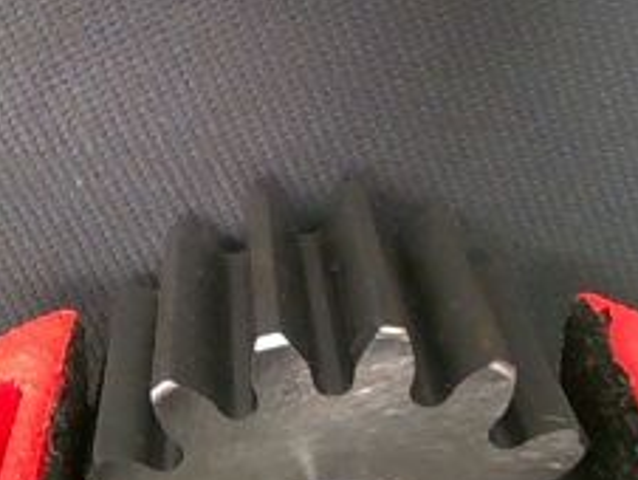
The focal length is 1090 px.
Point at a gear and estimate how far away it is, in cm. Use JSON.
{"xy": [334, 433], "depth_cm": 7.8}
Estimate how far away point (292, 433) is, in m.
0.078
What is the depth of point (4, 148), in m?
0.101
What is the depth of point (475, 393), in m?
0.077
